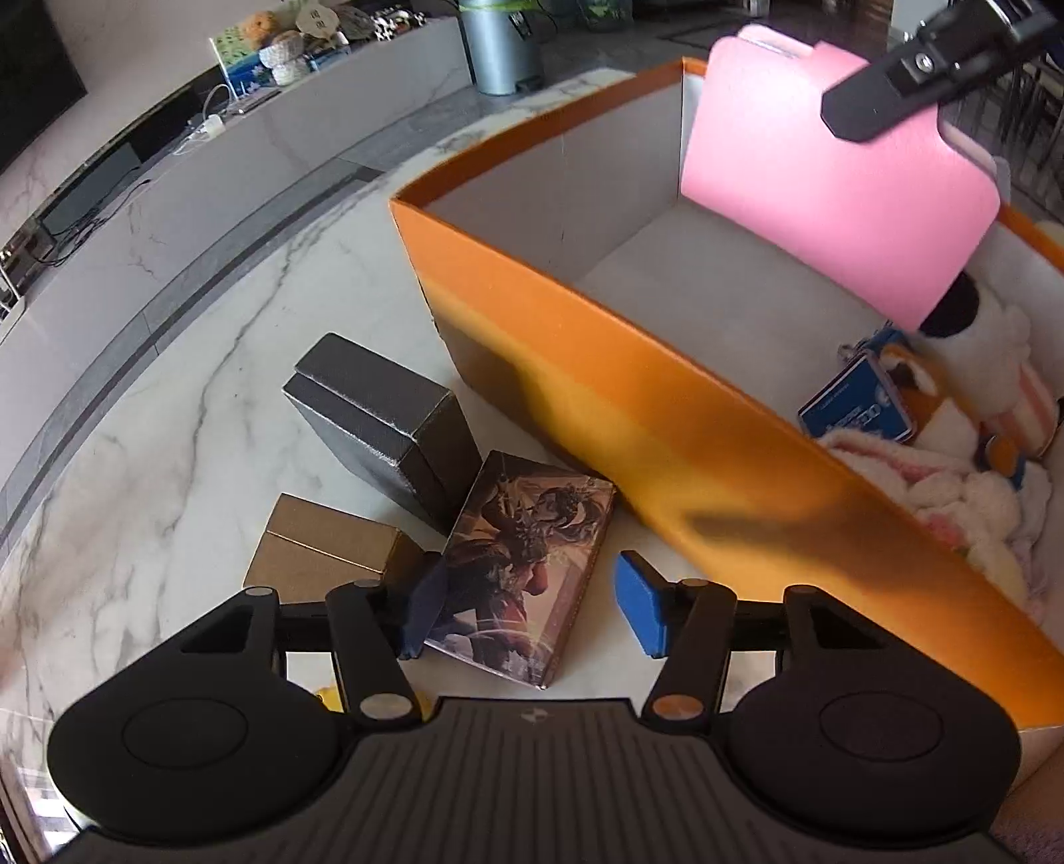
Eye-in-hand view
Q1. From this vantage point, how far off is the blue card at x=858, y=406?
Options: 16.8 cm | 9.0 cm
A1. 16.8 cm

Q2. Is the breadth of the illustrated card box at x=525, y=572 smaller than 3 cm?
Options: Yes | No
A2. No

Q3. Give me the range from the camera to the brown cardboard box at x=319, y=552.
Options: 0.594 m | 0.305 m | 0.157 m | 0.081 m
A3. 0.157 m

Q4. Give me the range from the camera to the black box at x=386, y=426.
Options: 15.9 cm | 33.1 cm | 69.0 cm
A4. 15.9 cm

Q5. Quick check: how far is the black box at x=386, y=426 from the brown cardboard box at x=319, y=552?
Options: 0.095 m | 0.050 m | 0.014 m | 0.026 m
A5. 0.050 m

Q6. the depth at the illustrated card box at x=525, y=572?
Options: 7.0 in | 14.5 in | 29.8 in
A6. 7.0 in

